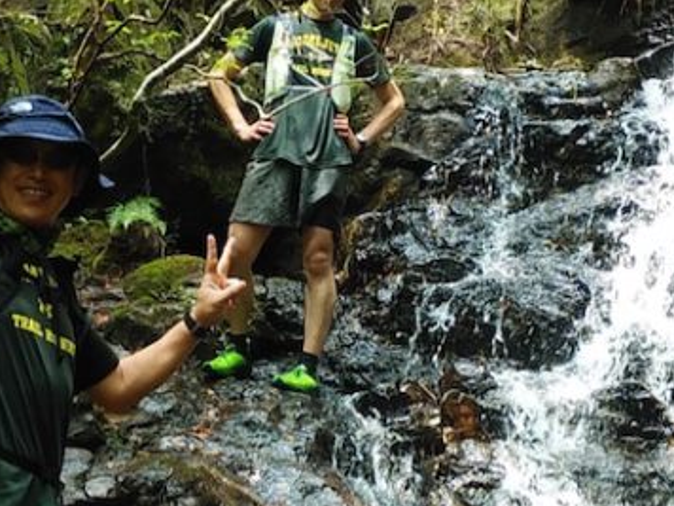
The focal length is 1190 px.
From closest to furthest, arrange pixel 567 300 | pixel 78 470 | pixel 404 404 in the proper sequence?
pixel 78 470 < pixel 404 404 < pixel 567 300

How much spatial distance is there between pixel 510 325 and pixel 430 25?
266 inches

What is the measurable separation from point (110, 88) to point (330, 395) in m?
3.16

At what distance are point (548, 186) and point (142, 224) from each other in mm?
3649

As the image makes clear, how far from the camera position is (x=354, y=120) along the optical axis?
10.7 metres

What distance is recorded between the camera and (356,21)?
47.6 ft

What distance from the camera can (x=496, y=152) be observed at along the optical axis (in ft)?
35.8

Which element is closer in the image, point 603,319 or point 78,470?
point 78,470

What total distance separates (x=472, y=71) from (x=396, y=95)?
5286 mm

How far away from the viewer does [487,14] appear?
569 inches

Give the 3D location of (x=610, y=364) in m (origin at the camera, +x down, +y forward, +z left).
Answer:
(0.78, 8.52, -1.89)

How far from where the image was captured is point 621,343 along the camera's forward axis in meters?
8.68

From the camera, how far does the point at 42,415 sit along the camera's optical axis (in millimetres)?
2946

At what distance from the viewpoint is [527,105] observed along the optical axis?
11.4 metres

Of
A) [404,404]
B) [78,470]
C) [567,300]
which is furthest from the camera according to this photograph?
[567,300]

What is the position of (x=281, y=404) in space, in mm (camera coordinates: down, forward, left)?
(914, 7199, 338)

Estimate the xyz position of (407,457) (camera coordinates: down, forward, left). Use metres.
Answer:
(1.23, 7.28, -0.42)

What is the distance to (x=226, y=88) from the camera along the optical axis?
680 cm

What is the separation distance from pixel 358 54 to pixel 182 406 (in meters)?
2.33

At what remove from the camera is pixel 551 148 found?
11.0 m

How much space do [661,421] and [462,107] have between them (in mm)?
4264

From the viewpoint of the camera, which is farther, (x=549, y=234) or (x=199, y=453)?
(x=549, y=234)
